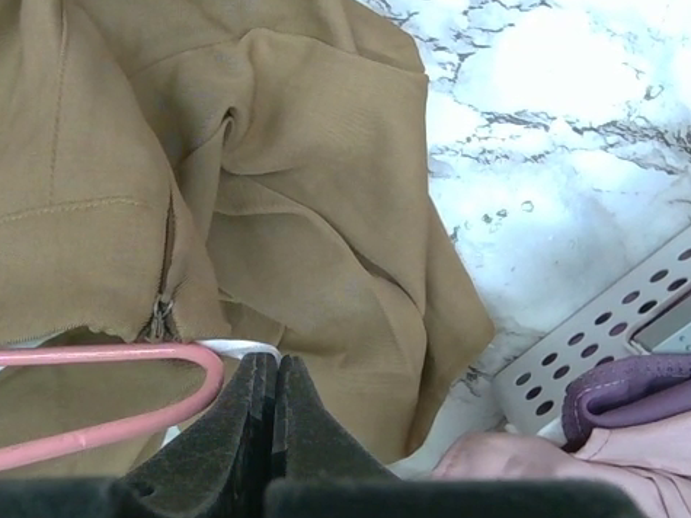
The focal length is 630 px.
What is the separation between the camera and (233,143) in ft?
0.81

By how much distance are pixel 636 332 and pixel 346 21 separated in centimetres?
16.8

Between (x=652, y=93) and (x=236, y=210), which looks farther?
(x=652, y=93)

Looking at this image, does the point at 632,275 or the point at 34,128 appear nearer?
the point at 34,128

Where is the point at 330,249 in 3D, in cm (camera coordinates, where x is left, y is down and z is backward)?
(0.6, -0.4, -25.6)

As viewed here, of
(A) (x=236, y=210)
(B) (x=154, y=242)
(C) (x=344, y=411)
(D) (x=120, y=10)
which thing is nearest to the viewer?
(B) (x=154, y=242)

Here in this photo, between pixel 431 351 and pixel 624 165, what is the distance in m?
0.12

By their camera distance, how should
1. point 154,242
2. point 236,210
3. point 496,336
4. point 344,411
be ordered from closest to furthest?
point 154,242, point 236,210, point 344,411, point 496,336

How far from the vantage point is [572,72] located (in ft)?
0.94

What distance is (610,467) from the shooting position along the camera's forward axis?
0.22 meters

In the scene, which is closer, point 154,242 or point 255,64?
point 154,242

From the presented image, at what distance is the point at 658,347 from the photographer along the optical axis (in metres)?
0.23

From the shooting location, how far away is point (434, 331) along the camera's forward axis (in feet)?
0.90

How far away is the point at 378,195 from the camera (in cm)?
25.9

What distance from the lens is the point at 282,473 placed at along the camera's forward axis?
0.08 m

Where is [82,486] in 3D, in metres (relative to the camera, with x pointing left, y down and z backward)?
(0.014, 0.012, -0.032)

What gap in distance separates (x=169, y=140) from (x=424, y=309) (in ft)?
0.41

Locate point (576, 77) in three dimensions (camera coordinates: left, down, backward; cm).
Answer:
(-10.0, -7.9, -28.6)

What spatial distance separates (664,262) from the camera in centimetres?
29.2

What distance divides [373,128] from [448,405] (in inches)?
5.76

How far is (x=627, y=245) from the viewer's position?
0.31 meters

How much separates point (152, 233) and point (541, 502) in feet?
0.57

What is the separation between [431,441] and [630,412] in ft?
0.42
